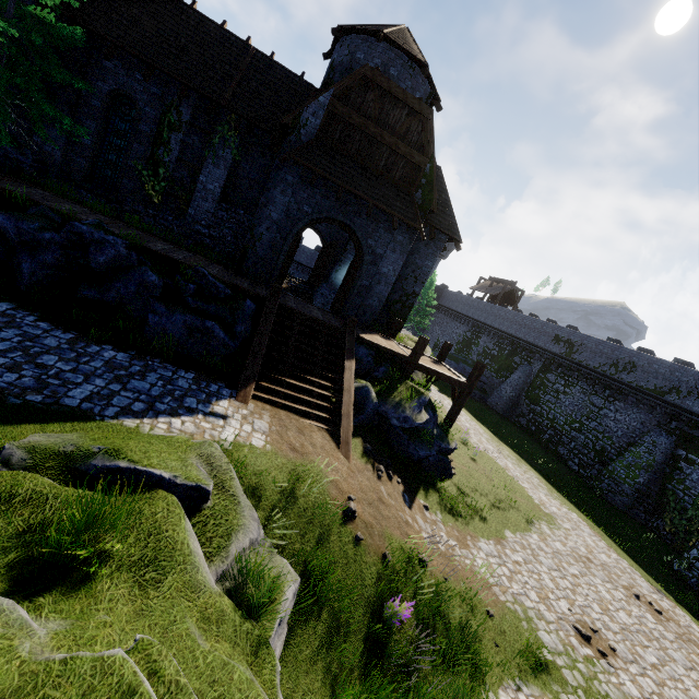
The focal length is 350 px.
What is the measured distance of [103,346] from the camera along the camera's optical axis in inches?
329

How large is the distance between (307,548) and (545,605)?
8111mm

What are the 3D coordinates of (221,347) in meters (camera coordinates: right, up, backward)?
(-3.71, 0.05, -10.11)

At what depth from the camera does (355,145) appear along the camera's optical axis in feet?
44.8

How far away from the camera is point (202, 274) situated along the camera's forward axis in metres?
10.7

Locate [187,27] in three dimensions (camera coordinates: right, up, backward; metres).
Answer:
(-6.73, 13.35, -14.51)

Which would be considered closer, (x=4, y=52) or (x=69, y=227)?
(x=69, y=227)

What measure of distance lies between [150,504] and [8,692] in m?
2.28

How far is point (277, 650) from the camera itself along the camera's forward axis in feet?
16.2

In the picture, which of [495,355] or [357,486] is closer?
[357,486]

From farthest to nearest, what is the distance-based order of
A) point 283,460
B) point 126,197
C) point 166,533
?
point 126,197, point 283,460, point 166,533

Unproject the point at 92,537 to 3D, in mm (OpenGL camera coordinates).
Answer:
(-2813, -2060, -3822)

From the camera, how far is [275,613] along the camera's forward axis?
168 inches

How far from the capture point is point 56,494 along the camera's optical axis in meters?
4.12

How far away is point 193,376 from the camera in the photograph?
902cm

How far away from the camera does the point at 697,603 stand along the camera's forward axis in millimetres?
14648

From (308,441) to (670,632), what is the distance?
13948 mm

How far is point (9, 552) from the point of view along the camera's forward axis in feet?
11.2

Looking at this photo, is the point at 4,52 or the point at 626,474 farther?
the point at 626,474

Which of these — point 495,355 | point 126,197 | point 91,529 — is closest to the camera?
point 91,529

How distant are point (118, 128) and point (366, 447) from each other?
1641 centimetres

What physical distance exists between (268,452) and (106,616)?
442 centimetres

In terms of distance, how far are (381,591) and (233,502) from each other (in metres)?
4.01
